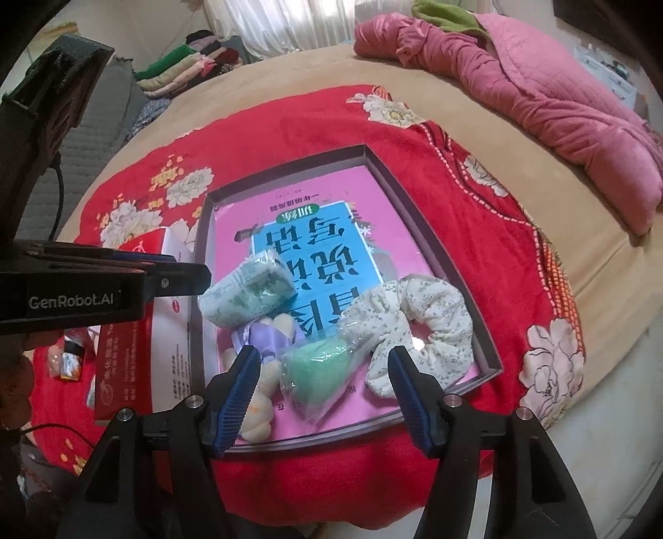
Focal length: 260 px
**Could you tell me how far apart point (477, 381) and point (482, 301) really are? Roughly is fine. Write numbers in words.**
seven centimetres

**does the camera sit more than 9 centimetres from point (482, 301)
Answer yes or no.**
yes

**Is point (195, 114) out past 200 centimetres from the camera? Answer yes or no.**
no

